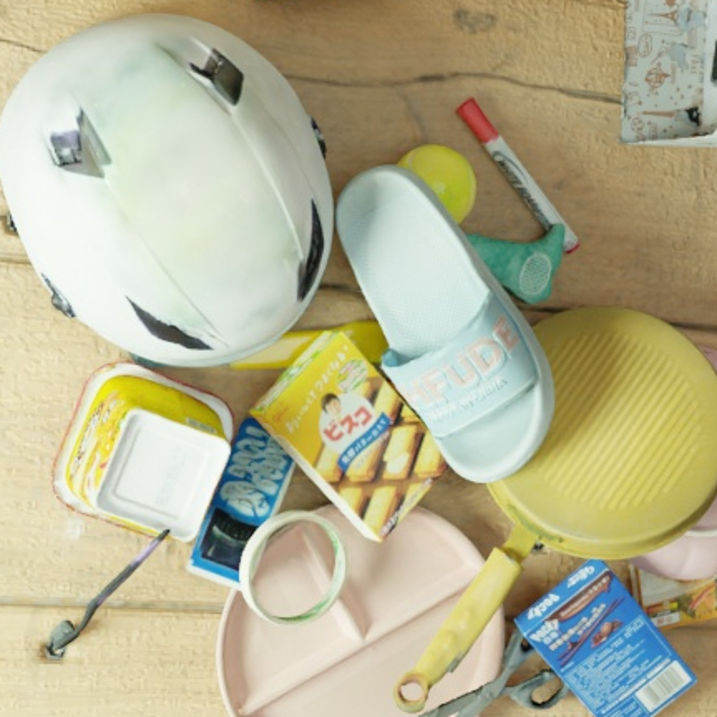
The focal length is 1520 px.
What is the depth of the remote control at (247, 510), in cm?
113.4
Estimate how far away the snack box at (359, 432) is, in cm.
112.9
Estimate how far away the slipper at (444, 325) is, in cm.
109.4
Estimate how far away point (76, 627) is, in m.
1.059
